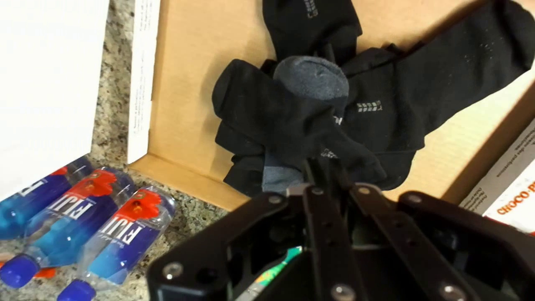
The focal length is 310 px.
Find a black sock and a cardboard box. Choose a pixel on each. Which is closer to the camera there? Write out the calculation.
Black sock: at (285, 120), depth ≈ 29.7 cm
Cardboard box: at (212, 31), depth ≈ 32.8 cm
Comparison: 29.7 < 32.8
Closer: black sock
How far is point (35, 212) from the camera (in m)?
0.376
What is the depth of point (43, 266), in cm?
34.5
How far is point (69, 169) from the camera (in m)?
0.431
